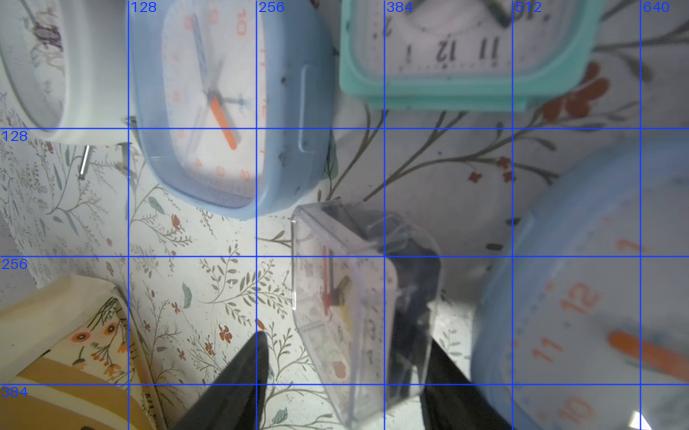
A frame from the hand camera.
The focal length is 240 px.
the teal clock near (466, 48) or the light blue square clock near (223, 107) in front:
the teal clock
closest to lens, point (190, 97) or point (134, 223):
point (190, 97)
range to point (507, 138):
8.4 centimeters
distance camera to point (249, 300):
17.3 centimeters
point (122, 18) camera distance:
11.0 centimeters
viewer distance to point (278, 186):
9.2 centimeters
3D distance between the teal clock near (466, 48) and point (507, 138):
3.7 centimeters
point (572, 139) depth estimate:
7.6 centimeters
